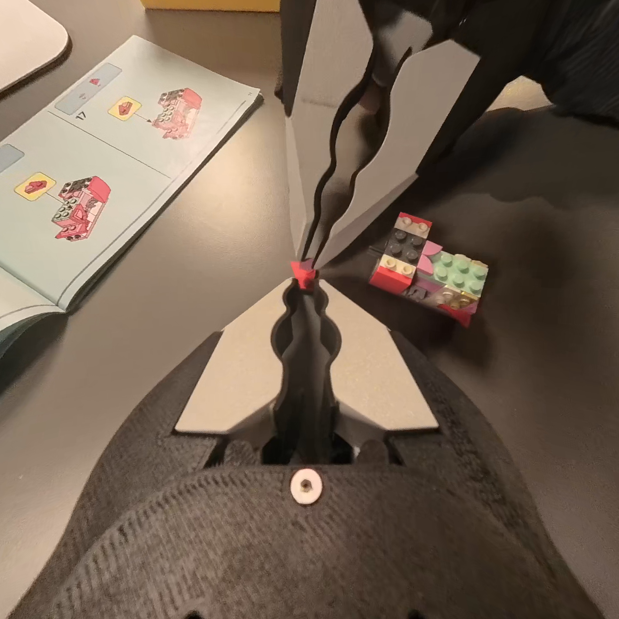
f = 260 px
### Depth estimate for the surface at (436, 43), please. (Unit: inches) Answer in a sentence.
The camera is 4 inches from the surface at (436, 43).

### In this picture, how far from the camera is the surface at (30, 343) in inches? Tell me briefly.
Roughly 6 inches from the viewpoint.

### How far does the surface at (533, 368) sit from the surface at (92, 451) in inches? Tell me briefly.
Estimated: 9 inches.

### Which is farther away in this picture, the surface at (92, 451) or the surface at (143, 240)? Answer in a sentence.
The surface at (143, 240) is further.

